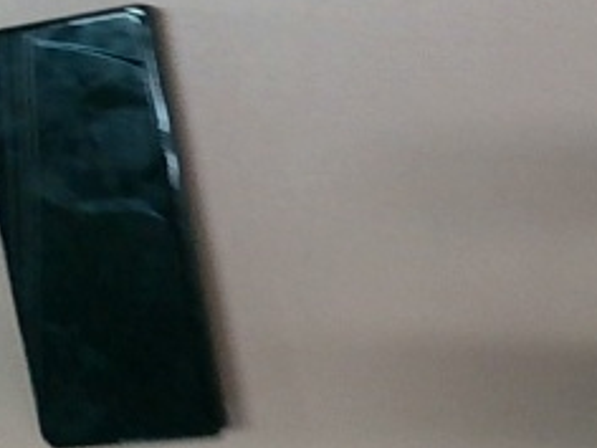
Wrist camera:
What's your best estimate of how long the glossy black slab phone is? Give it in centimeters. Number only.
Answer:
15.8
